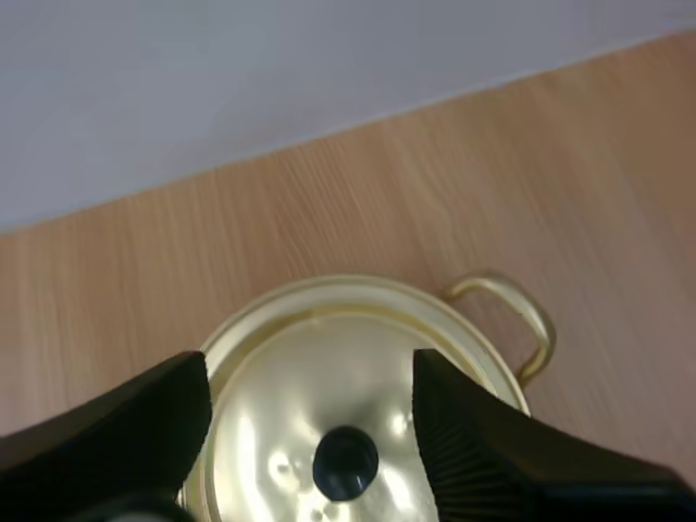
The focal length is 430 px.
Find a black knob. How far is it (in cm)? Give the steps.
Location: (346, 462)
Opposite edges: (318, 489), (370, 437)
Span in the image = √((370 - 318)² + (489 - 437)²) = 74 px
Actual span ≈ 2.8 cm
Depth = focal length · actual span / span in the image = 430 · 2.8 / 74 = 16.3 cm
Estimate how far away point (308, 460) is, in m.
0.18
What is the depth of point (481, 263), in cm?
27.9
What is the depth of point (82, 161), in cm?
26.1
